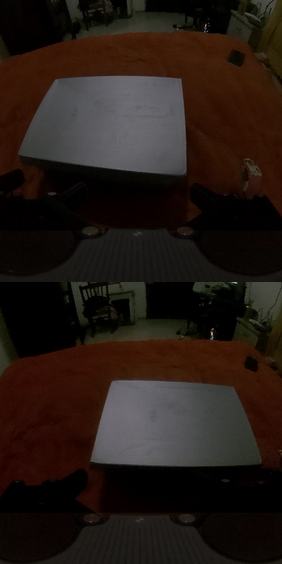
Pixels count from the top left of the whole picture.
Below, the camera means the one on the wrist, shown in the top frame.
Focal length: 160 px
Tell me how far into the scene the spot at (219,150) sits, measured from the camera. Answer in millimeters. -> About 437 millimeters
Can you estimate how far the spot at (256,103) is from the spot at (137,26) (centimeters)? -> About 210.6 centimeters
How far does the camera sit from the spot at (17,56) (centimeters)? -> About 85.6 centimeters
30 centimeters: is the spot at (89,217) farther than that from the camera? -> Yes
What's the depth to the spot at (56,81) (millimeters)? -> About 439 millimeters
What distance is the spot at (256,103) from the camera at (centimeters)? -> About 51.5 centimeters
